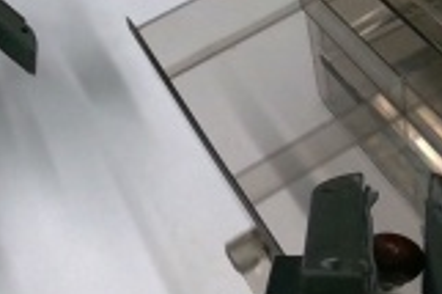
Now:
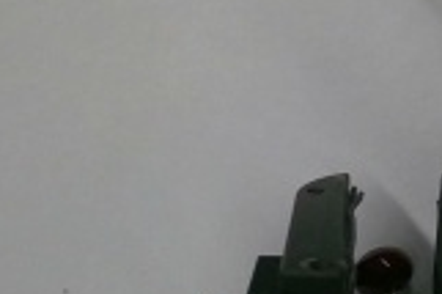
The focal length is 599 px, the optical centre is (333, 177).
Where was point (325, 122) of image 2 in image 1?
out of view
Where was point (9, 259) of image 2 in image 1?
out of view
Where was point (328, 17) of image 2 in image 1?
out of view
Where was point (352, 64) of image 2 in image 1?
out of view
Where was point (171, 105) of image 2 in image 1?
out of view
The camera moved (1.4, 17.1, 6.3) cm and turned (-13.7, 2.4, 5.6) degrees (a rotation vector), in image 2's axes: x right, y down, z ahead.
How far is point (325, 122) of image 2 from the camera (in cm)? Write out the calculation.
Same point in image 1: out of view, so can't triangulate
Depth by eye ≈ 13.0 cm
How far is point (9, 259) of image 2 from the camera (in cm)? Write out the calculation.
Same point in image 1: out of view, so can't triangulate
Depth by eye ≈ 12.7 cm
